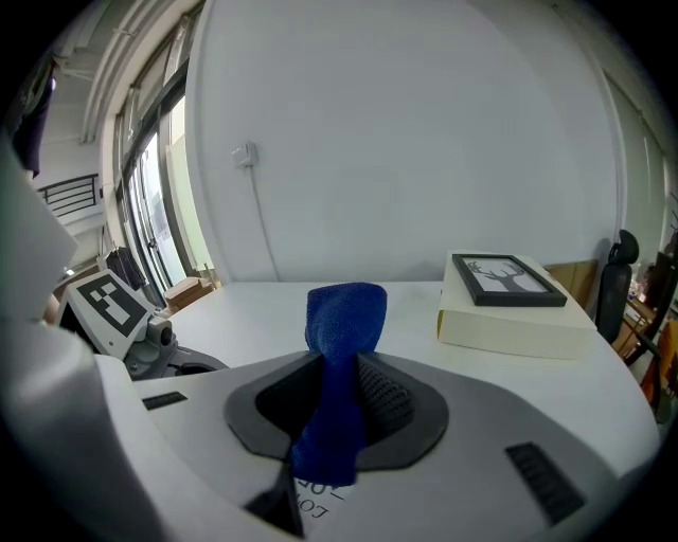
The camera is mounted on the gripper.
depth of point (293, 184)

479 mm

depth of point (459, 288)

224 mm

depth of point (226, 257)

656 mm

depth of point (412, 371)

70 mm

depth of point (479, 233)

408 mm

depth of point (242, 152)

441 mm

